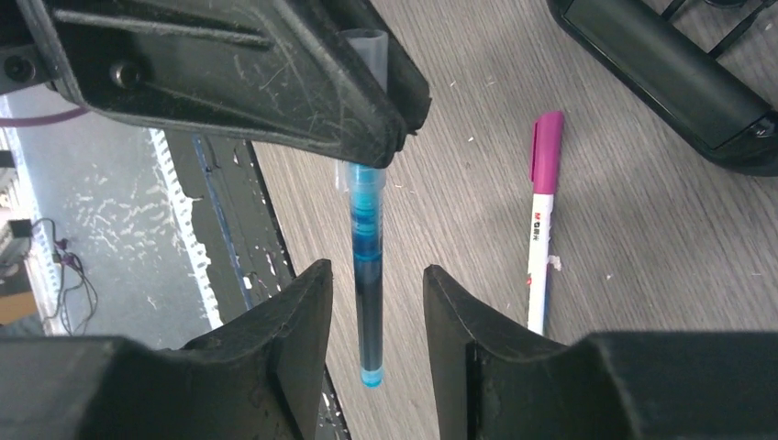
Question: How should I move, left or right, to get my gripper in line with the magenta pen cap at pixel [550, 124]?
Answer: Right.

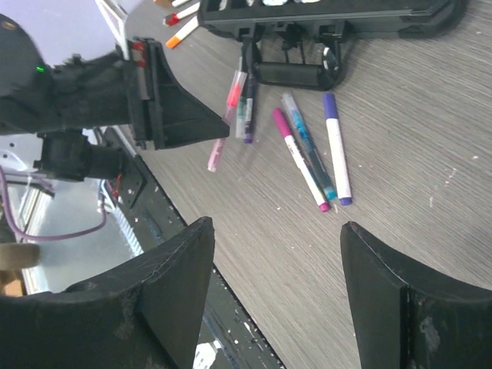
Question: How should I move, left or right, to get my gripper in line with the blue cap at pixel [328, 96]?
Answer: Right.

